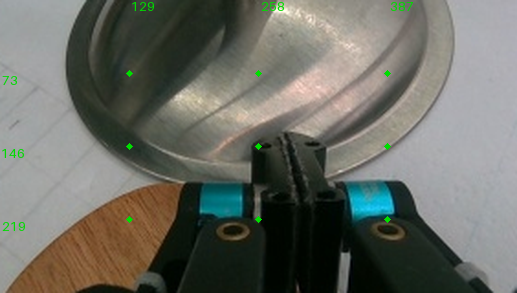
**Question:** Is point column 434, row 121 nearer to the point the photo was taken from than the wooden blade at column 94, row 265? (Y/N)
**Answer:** N.

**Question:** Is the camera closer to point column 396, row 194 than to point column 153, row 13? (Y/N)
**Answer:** Y.

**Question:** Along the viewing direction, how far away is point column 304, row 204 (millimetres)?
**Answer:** Around 69 millimeters.

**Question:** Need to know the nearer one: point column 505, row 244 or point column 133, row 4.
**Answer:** Point column 505, row 244.

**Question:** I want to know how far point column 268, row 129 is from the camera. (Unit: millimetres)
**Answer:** Around 128 millimeters.

